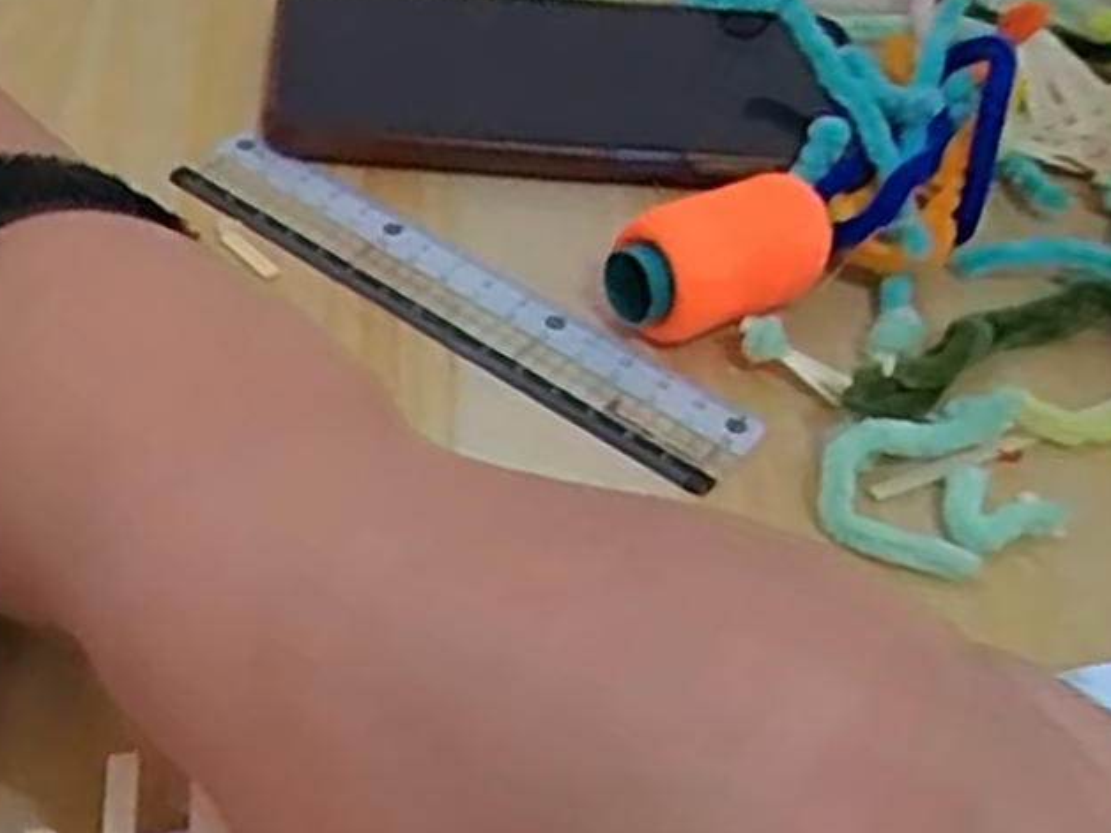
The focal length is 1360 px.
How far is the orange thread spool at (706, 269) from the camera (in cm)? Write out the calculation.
Endpoints: (606, 298), (829, 215)
Actual size ≈ 5.6 cm
Size in the image = sqrt((829 - 606)^2 + (298 - 215)^2) = 238 px
Distance = focal length * actual size / size in the image = 1360 * 5.6 / 238 = 32.0 cm
